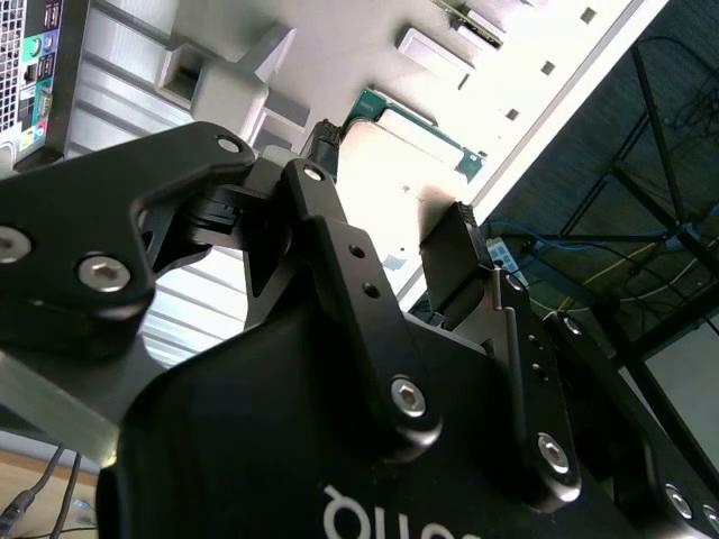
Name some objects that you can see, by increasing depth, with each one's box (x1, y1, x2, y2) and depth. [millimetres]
black metal frame: [0, 124, 719, 539], 69 mm
black metal frame: [519, 43, 719, 487], 1270 mm

